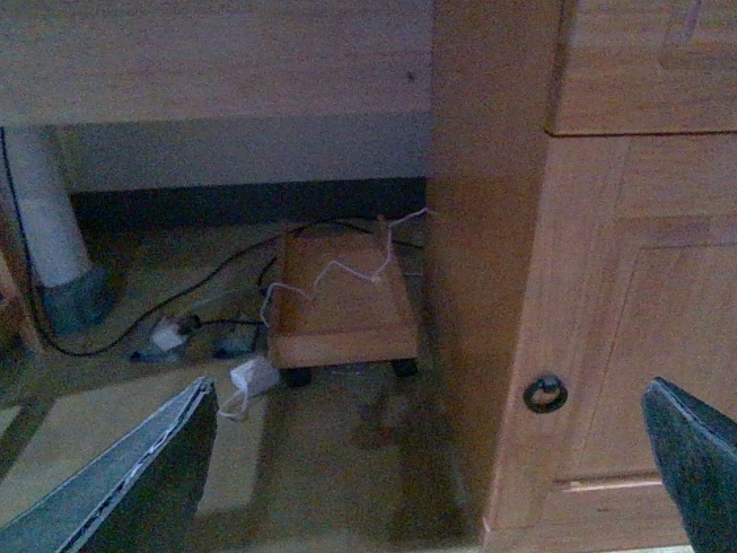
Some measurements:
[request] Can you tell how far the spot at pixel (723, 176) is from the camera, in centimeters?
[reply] about 37.9 cm
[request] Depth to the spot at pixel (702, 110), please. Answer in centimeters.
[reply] about 34.7 cm
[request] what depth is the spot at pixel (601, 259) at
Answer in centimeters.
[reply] about 41.0 cm
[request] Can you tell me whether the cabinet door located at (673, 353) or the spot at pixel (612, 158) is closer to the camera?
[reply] the spot at pixel (612, 158)
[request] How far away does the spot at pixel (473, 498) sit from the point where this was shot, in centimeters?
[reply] about 63.2 cm
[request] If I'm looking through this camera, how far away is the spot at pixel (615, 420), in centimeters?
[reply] about 51.0 cm
